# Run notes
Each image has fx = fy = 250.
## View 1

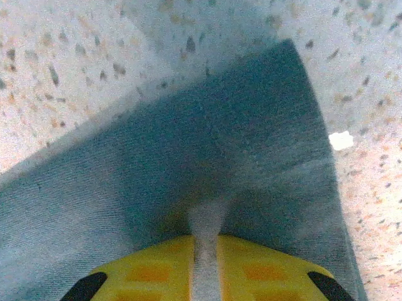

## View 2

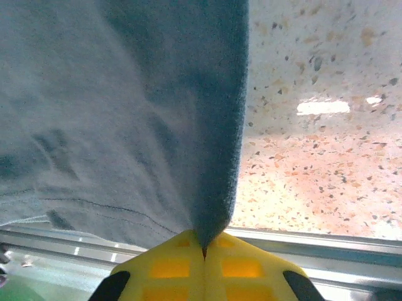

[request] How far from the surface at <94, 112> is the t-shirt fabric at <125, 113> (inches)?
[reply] 0.8
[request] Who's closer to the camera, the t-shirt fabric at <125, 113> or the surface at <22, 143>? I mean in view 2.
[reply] t-shirt fabric at <125, 113>
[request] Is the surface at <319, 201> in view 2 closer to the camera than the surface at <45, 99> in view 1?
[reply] No.
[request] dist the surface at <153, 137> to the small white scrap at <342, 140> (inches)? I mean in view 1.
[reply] 2.1
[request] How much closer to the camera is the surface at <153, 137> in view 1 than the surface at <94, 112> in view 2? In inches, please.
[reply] 2.3
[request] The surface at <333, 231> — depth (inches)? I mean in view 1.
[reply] 3.3
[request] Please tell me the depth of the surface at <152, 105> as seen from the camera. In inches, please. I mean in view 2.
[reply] 4.6
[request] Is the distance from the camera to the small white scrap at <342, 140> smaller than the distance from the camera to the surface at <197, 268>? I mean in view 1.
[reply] Yes.
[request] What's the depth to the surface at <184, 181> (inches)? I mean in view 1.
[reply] 3.1
